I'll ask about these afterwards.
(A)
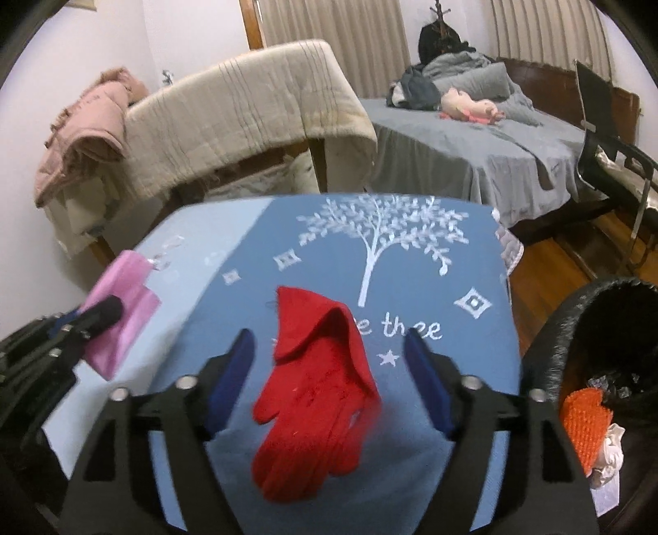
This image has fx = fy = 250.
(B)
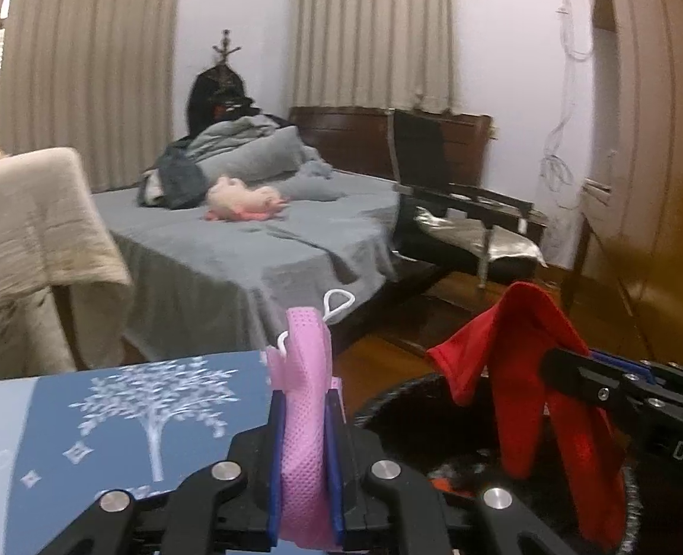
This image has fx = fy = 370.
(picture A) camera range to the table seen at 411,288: 8.3 inches.
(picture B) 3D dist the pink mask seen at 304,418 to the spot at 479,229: 54.0 inches.
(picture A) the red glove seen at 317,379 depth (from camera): 6.3 inches.
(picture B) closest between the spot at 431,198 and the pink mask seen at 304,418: The pink mask seen at 304,418.
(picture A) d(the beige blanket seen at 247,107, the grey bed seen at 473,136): 27.9 inches.
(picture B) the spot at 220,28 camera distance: 101.8 inches.
